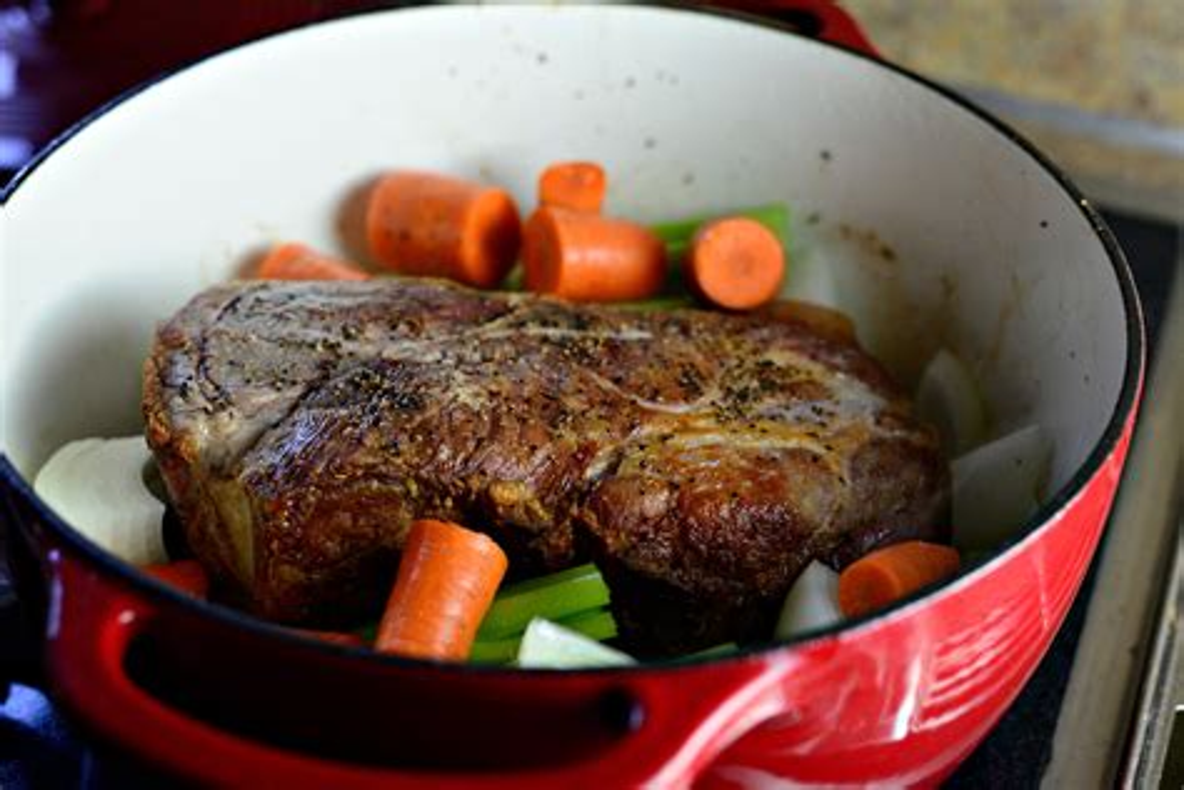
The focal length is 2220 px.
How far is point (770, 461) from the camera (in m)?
0.53
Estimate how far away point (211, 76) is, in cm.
60.7
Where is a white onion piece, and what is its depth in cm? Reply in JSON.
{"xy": [106, 496], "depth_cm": 54.8}
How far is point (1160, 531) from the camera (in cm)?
61.8
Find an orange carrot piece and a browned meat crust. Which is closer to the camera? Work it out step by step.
Orange carrot piece: pixel (443, 228), depth ≈ 63.9 cm
Browned meat crust: pixel (528, 446), depth ≈ 52.5 cm
Comparison: 52.5 < 63.9
Answer: browned meat crust
